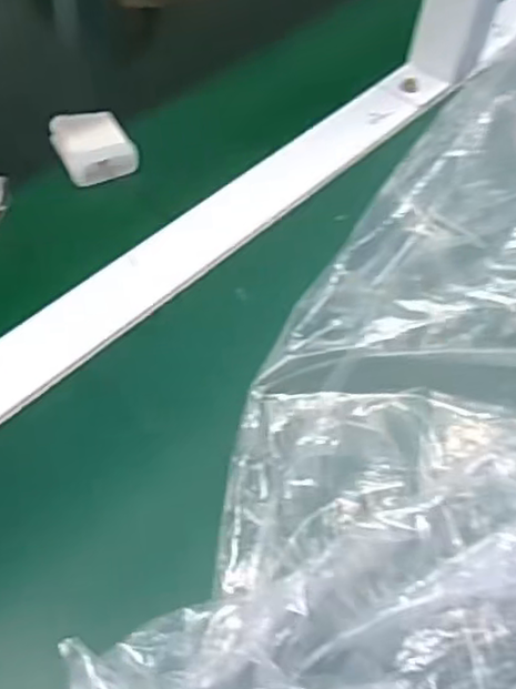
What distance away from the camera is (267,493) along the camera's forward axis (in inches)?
13.95

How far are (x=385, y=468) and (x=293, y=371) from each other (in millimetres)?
70

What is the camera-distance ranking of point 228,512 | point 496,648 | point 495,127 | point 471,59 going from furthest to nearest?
point 471,59, point 495,127, point 228,512, point 496,648

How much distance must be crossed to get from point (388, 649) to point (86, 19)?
29.94 inches

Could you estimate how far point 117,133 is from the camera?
0.50m

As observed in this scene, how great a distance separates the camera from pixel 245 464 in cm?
36.3

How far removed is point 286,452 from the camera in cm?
37.0

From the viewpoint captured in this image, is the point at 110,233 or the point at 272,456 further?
the point at 110,233

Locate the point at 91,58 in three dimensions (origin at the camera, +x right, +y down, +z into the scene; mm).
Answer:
(-189, -322, 871)

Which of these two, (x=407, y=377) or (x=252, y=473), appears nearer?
(x=252, y=473)

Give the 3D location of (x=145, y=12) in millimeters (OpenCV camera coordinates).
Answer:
(-185, -544, 1276)

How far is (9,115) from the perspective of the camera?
2.104ft

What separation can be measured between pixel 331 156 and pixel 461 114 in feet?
0.29

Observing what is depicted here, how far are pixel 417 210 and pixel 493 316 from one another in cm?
7.5

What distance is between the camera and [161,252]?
0.51m

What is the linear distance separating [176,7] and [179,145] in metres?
0.86

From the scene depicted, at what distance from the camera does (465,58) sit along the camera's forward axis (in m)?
0.57

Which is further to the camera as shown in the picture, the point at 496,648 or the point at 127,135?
the point at 127,135

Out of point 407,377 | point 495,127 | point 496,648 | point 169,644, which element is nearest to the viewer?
point 169,644

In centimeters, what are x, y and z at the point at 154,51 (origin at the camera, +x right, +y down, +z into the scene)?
(-17.6, -49.5, 131.1)

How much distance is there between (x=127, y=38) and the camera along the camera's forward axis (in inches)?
50.58

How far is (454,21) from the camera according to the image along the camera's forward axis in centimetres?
55.2

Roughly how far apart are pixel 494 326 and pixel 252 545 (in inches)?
7.86
